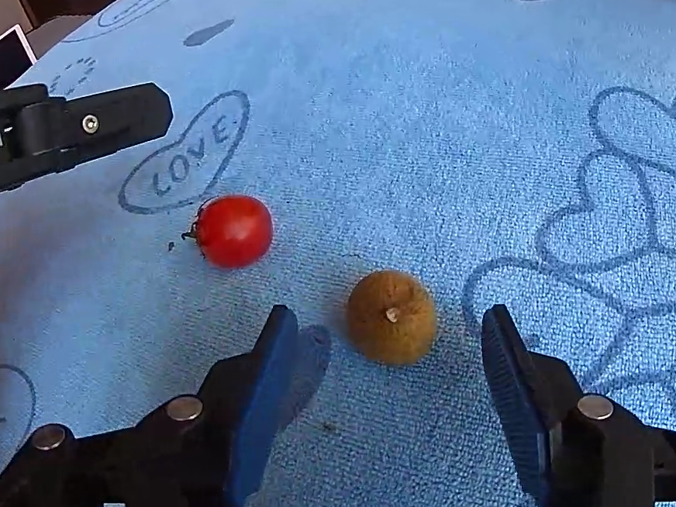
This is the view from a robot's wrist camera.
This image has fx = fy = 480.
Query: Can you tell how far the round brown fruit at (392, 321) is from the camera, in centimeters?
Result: The z-distance from the camera to the round brown fruit at (392, 321) is 12.1 centimeters.
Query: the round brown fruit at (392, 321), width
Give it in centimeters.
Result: The round brown fruit at (392, 321) measures 2.4 centimeters across.
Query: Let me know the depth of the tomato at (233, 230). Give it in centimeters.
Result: From where the picture was taken, the tomato at (233, 230) is about 15.4 centimeters away.
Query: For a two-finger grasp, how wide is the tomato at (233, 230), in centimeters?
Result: The width of the tomato at (233, 230) is 2.8 centimeters.
